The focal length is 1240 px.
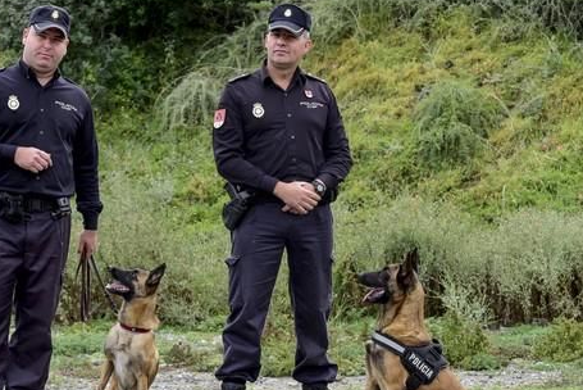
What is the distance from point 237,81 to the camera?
673 cm

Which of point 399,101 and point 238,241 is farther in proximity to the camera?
point 399,101

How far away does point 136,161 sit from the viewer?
1767cm

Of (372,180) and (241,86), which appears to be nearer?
(241,86)

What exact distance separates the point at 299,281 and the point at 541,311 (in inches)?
214

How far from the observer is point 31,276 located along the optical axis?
6729 mm

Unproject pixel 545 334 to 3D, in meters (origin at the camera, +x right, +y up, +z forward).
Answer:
(2.11, -1.16, 10.25)

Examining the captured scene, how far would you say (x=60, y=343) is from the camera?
10.5m

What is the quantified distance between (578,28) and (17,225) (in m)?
12.2

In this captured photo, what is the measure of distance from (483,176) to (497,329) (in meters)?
4.24

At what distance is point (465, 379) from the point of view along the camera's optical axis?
9237 millimetres

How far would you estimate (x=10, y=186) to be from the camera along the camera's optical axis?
661cm

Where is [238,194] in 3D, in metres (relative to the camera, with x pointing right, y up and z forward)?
(-0.28, 0.00, 6.68)

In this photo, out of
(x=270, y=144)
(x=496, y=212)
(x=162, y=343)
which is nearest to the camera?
(x=270, y=144)

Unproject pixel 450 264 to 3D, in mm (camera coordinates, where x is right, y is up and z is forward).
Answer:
(1536, -675, 11928)

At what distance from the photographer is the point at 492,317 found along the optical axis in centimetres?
1167

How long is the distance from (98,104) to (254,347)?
41.5ft

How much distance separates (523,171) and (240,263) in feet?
29.8

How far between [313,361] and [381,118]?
33.9ft

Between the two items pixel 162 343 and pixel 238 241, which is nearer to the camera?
pixel 238 241

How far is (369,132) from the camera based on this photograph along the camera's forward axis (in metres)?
16.8

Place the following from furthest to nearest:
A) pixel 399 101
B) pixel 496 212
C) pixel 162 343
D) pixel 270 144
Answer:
1. pixel 399 101
2. pixel 496 212
3. pixel 162 343
4. pixel 270 144

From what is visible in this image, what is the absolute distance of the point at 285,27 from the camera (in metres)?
6.59
